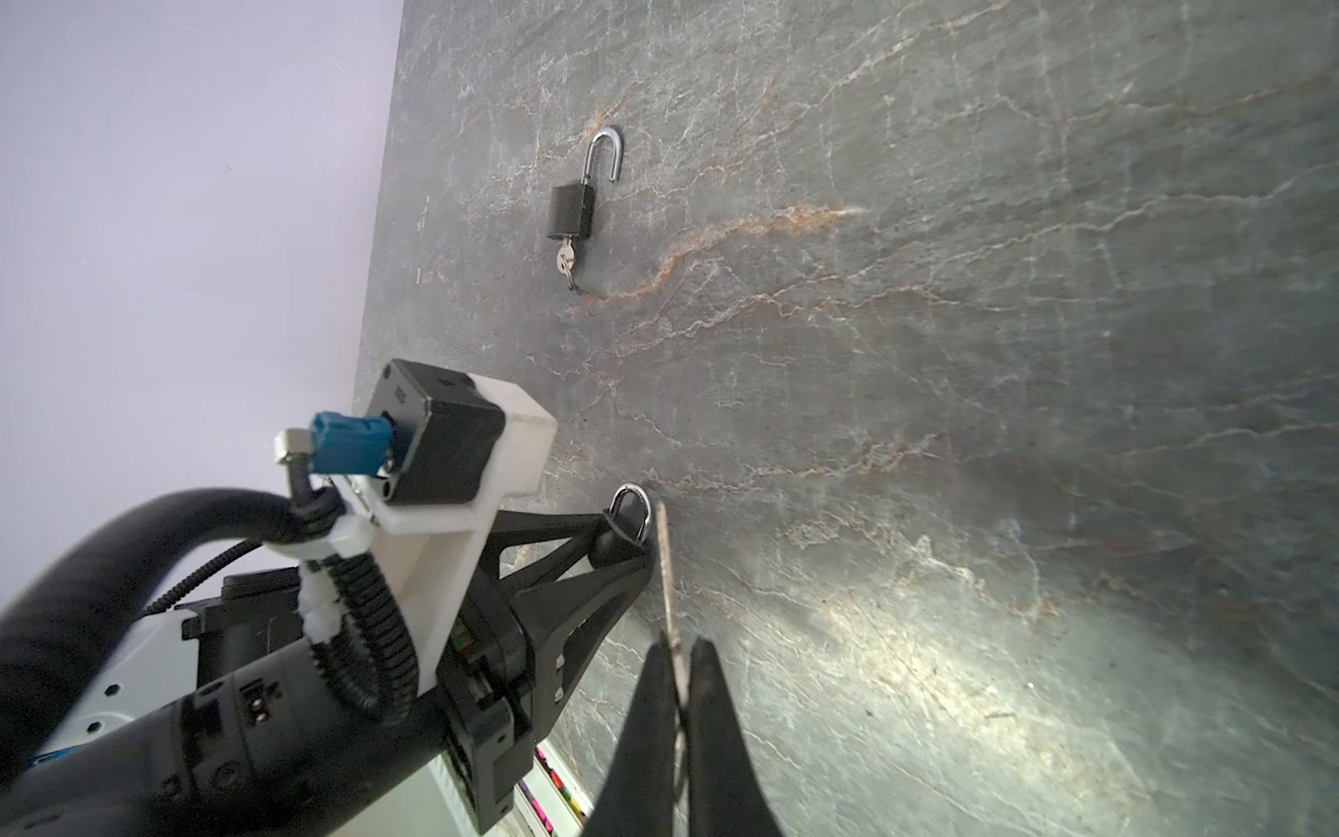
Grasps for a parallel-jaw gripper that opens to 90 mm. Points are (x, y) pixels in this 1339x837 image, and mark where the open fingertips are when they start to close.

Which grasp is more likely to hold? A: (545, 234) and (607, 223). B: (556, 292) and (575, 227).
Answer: A

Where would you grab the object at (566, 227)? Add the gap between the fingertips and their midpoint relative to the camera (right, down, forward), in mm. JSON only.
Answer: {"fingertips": [[544, 241], [612, 191]], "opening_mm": 69, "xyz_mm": [-62, -106, 289]}

